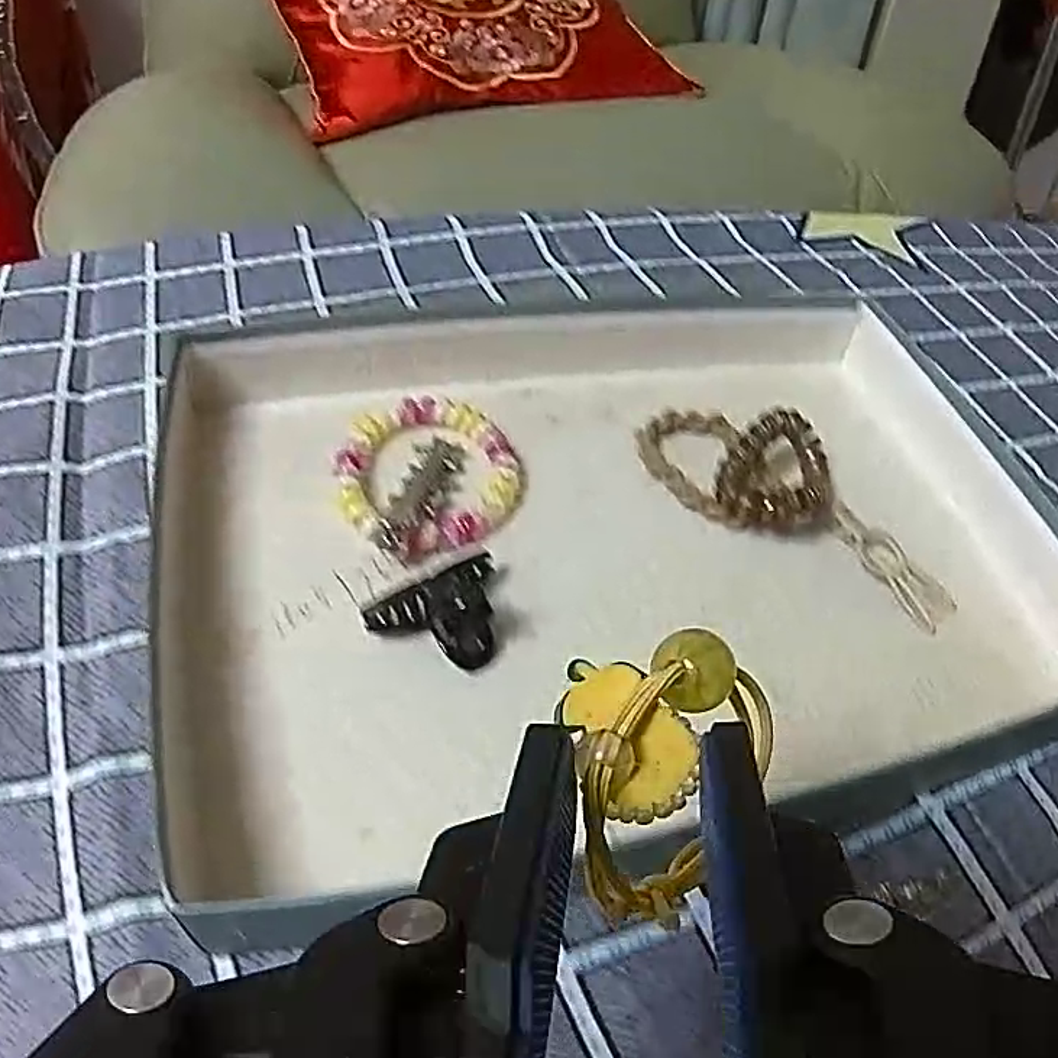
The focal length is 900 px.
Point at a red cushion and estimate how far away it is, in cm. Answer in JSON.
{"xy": [472, 5], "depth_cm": 80.8}
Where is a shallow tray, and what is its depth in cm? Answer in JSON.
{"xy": [320, 748], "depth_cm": 22.0}
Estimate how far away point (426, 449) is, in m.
0.302
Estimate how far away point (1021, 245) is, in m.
0.570
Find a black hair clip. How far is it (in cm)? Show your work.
Position in the image: (449, 605)
Edges: (421, 577), (463, 670)
Size in the image = √((463 - 421)² + (670 - 577)²) = 102 px
Actual size ≈ 2.8 cm
Depth = focal length · actual size / size in the image = 900 · 2.8 / 102 = 24.7 cm
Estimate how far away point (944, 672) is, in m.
0.279
